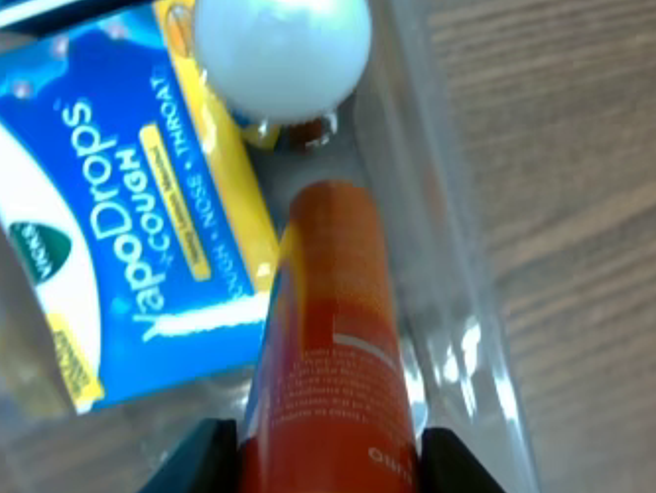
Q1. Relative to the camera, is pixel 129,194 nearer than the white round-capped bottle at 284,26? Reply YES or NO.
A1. NO

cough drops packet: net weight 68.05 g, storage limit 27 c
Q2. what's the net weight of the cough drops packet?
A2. the net weight is given as 68.05 g.

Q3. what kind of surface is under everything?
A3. it looks like a brown wood-grain surface.

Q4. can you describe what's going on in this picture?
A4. a gripper at the bottom edge is at a reddish-orange cylindrical container, over a clear plastic bin. a blue and yellow packet of vicks cough drops sits in the bin, next to something with a round, shiny white top. a brown wood-grain surface shows on the right.

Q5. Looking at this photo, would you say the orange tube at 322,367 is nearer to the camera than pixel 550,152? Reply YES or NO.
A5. YES

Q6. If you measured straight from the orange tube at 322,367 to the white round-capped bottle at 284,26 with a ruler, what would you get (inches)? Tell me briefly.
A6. It's about 2.1in.

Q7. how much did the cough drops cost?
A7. can't tell from the photo

